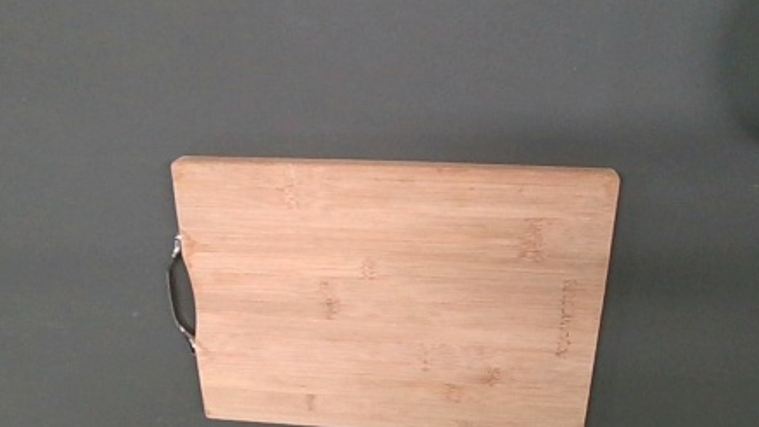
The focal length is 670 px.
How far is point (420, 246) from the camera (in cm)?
51.0
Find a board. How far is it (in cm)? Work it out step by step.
Pixel: (398, 299)
Endpoints: (193, 292), (602, 306)
Apparent size = sqrt((602 - 193)^2 + (306 - 292)^2) = 409 px
True size: about 32.6 cm
Depth = focal length * true size / apparent size = 670 * 32.6 / 409 = 53.4 cm
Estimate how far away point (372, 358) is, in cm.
55.5
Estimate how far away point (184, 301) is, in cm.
56.4
